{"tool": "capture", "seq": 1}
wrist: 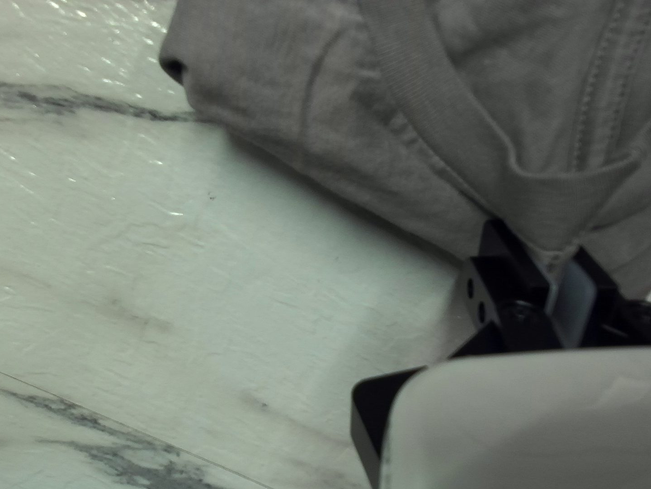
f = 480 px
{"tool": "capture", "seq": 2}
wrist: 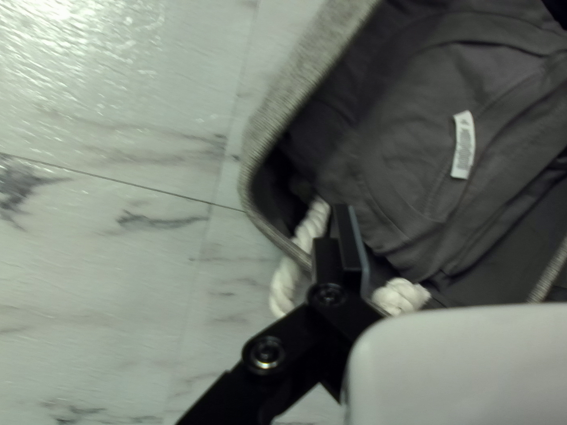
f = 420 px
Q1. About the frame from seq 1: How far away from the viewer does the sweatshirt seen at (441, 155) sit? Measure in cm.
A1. 15.5 cm

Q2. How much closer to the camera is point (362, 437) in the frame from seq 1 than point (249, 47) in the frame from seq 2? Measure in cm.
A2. 23.7 cm

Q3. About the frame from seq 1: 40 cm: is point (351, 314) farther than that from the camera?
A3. no

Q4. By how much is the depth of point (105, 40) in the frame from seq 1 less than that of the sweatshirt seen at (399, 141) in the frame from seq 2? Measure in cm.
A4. 13.8 cm

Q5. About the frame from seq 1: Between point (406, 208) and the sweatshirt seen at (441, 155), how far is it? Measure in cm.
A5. 2.2 cm

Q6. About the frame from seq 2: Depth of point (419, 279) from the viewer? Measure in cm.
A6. 33.4 cm

